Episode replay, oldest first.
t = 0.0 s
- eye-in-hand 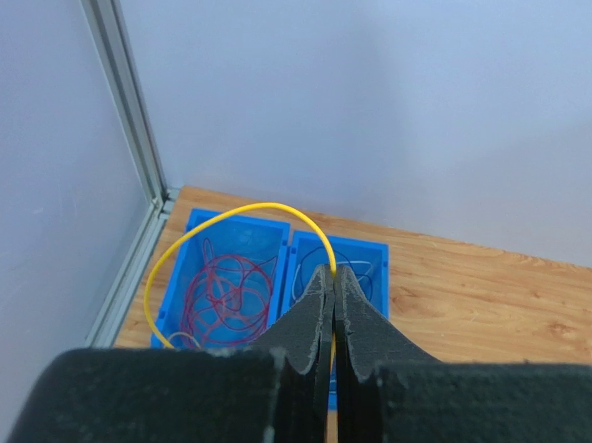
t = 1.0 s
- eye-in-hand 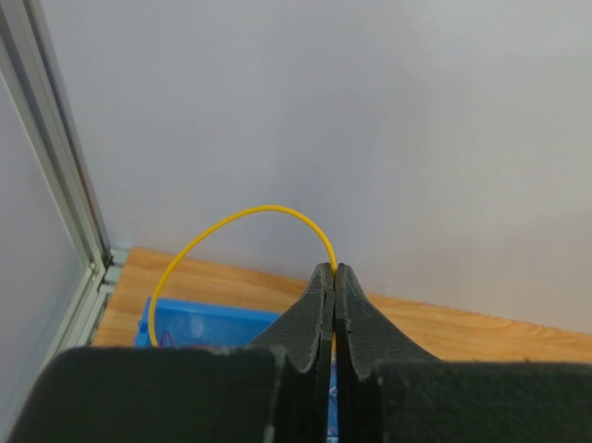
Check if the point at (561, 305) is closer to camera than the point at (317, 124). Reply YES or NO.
NO.
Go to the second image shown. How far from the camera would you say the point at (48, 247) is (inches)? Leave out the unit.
20.0
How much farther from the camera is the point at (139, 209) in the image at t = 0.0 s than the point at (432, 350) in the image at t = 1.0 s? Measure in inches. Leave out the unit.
6.1
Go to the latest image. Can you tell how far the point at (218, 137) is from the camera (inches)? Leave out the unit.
16.8
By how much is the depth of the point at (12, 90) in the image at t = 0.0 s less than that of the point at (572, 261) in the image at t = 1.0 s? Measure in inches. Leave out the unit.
4.2
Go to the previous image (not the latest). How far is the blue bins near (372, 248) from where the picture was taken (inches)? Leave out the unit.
24.7
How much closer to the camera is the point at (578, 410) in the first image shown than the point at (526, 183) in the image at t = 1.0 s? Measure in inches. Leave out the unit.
15.5
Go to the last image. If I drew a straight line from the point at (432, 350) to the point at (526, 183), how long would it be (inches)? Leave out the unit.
12.8
